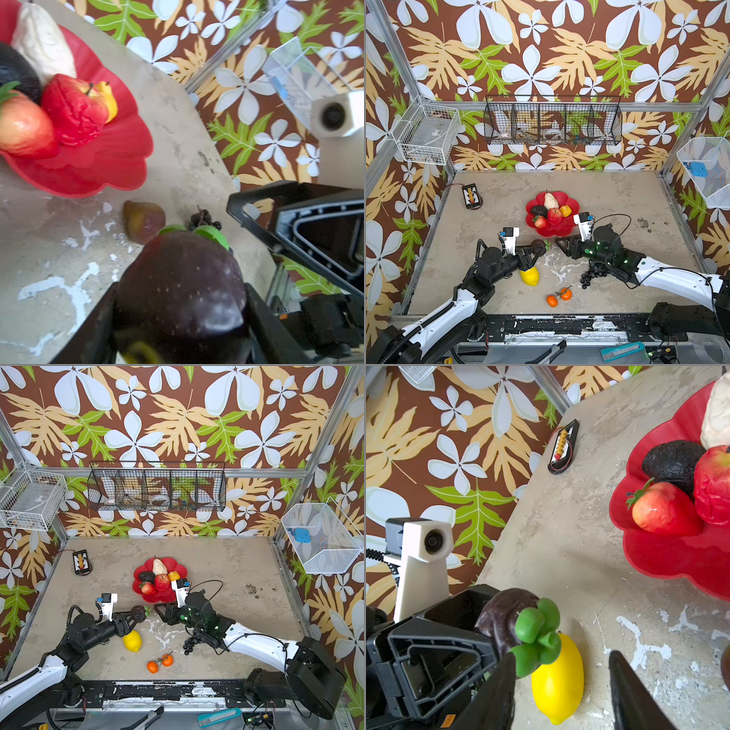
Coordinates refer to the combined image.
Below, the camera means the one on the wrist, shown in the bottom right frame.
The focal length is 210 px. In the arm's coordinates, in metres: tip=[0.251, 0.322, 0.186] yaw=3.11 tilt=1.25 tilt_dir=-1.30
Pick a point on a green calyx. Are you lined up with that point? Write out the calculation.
Green calyx: at (537, 637)
Going straight down, the gripper lands at: (678, 692)
Offset right in the picture ≈ -0.038 m
Offset up in the picture ≈ 0.024 m
Picture right, in the arm's axes = (cos(yaw), sin(yaw)) = (cos(3.11), sin(3.11)) = (-1.000, 0.032)
Picture up, in the arm's axes = (-sin(yaw), cos(yaw)) = (-0.032, -1.000)
Move = offset right × picture right + offset up × picture up = -0.038 × (-1.000, 0.032) + 0.024 × (-0.032, -1.000) = (0.037, -0.025) m
Target = tip + move = (0.251, 0.322) + (0.037, -0.025) = (0.288, 0.297) m
Length of the move = √(0.037² + (-0.025)²) = 0.045 m
Lined up (within 0.02 m)? 0.045 ≥ 0.02, so no
